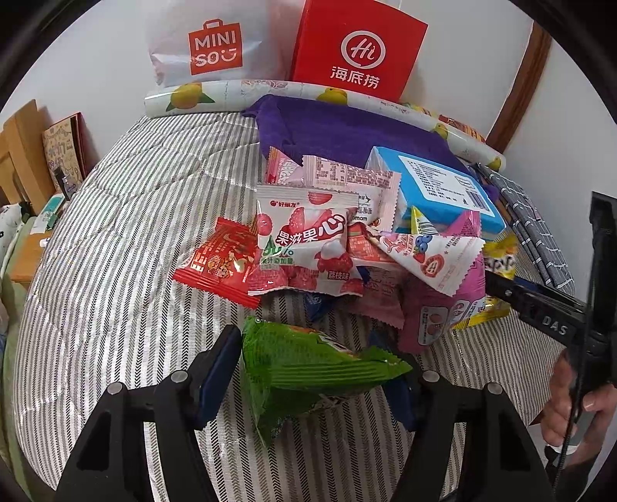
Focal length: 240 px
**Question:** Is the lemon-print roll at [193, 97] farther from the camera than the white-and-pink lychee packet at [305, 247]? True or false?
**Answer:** True

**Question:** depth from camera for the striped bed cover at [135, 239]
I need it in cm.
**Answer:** 16.4cm

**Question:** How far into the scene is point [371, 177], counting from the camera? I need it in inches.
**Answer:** 6.3in

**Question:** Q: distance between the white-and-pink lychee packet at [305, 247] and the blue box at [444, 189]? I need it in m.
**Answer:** 0.151m

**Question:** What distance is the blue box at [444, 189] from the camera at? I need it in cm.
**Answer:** 18.4cm

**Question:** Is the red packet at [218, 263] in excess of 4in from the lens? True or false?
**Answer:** True

